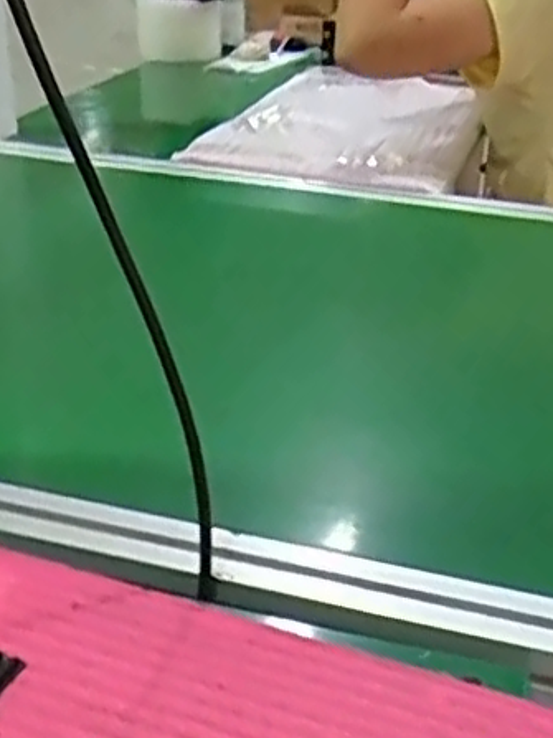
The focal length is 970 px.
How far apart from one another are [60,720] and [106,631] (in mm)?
53

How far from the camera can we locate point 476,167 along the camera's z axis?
150.2 cm

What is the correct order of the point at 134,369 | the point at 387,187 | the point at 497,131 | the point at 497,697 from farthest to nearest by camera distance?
1. the point at 134,369
2. the point at 497,131
3. the point at 387,187
4. the point at 497,697

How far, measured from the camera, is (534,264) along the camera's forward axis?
110.8cm

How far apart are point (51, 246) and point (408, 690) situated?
1.04 meters

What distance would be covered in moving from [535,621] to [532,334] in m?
0.81

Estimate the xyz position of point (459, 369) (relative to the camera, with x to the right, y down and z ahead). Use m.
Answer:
(0.263, 0.000, 1.383)

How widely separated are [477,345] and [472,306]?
9.0 centimetres

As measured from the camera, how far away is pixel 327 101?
1419 millimetres

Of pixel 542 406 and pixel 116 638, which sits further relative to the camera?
pixel 542 406

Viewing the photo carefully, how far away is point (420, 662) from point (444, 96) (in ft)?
3.65

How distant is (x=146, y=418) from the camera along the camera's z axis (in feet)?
4.95

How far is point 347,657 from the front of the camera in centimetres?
44.5

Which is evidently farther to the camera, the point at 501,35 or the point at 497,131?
the point at 497,131

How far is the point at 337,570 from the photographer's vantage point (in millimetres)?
515

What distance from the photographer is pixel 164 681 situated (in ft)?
1.42

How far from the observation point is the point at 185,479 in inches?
60.86

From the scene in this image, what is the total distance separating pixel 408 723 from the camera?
1.345 ft

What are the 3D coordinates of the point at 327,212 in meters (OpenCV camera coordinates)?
(0.061, -0.185, 1.146)

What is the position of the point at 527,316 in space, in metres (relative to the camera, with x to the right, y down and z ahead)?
(0.318, -0.067, 1.216)

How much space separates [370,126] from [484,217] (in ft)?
1.04

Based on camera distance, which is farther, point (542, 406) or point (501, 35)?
point (542, 406)

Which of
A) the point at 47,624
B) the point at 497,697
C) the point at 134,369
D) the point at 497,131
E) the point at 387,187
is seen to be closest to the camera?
the point at 497,697
